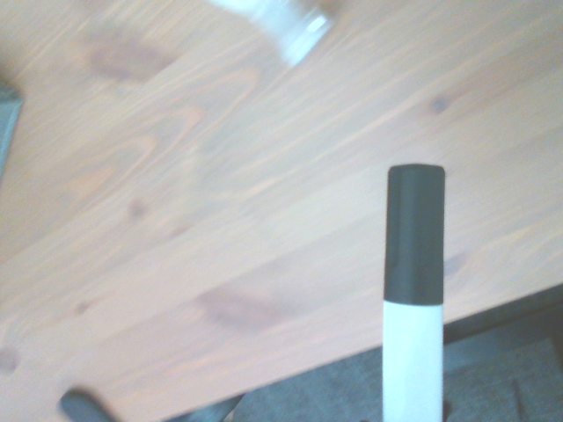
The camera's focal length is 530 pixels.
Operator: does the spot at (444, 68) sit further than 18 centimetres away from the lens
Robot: Yep
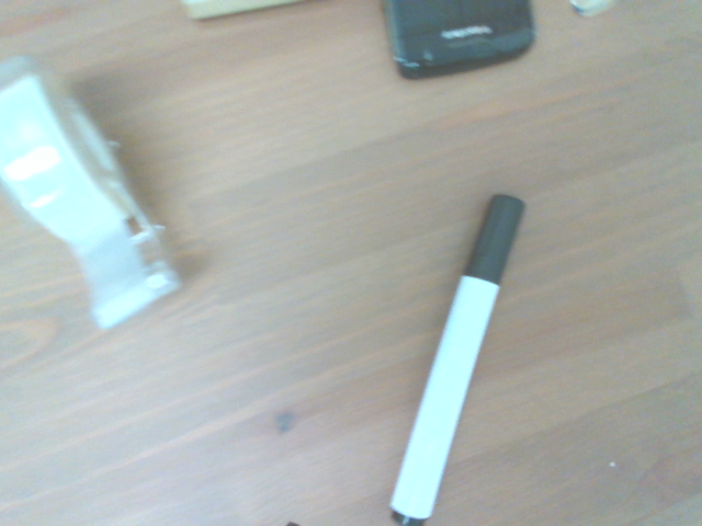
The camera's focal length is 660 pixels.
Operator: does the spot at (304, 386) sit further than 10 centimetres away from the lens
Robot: Yep
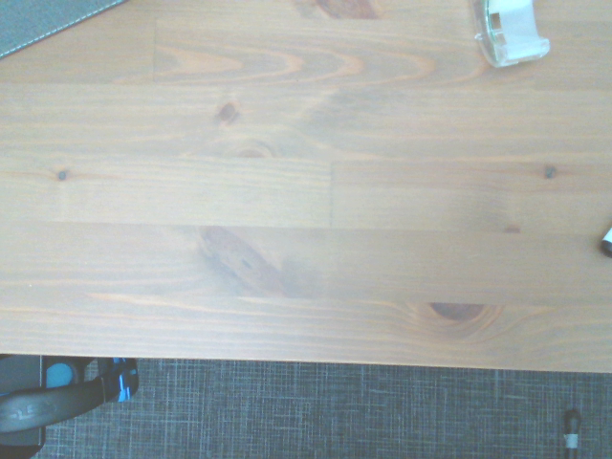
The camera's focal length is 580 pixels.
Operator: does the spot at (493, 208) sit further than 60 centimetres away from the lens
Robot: Nope
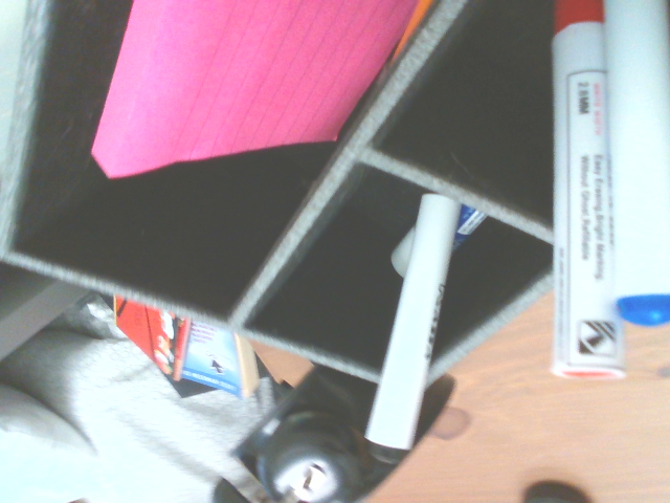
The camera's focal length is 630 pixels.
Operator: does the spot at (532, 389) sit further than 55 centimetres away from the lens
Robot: Nope
